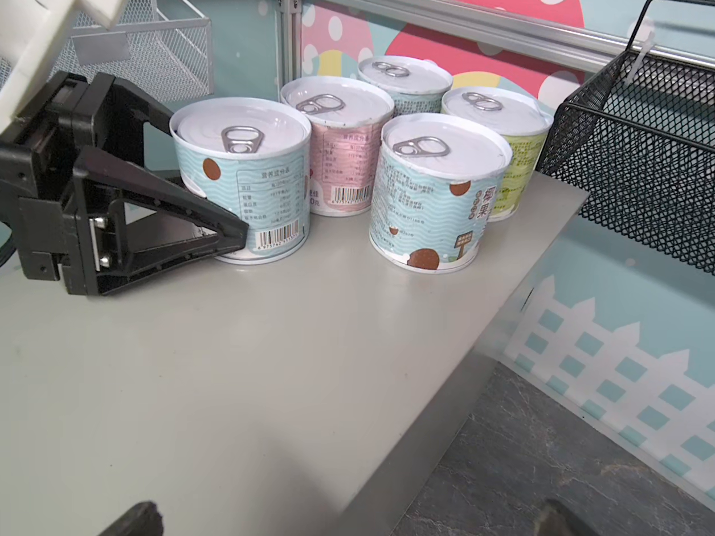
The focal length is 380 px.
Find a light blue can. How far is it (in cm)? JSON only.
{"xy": [242, 160], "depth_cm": 18.4}
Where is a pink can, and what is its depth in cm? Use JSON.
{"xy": [338, 143], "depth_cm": 23.6}
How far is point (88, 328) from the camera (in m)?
0.186
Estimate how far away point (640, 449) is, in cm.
58.8
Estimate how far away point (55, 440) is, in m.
0.148
